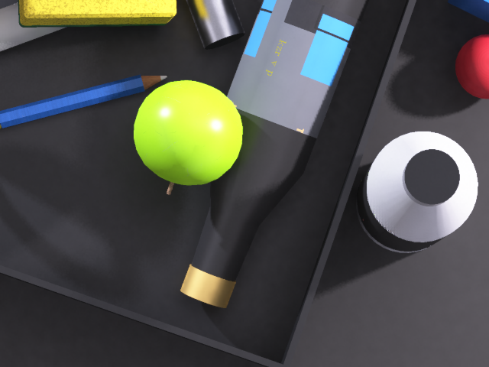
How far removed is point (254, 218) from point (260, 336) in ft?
0.261

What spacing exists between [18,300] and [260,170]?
0.177 meters

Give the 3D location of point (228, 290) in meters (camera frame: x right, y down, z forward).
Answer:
(-0.009, 0.064, 1.175)

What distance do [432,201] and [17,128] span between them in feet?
0.975

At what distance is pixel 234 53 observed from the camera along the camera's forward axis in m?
1.215

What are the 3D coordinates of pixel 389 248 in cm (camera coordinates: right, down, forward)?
(8.9, 4.0, 119.4)

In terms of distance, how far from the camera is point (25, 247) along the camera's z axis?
1.203 metres

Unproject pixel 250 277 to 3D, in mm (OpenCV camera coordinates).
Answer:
(4, 58, 1202)

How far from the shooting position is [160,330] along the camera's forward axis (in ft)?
3.941

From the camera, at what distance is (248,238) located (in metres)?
1.173

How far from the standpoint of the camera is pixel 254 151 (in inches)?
45.25

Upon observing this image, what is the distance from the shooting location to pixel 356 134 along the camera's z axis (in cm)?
121.1

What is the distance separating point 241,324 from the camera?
1.199 metres

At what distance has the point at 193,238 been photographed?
47.39 inches

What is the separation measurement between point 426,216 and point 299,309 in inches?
6.14

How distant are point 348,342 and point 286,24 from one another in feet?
0.667

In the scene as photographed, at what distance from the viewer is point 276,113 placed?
1.148m

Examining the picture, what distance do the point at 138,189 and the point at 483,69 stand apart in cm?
22.5
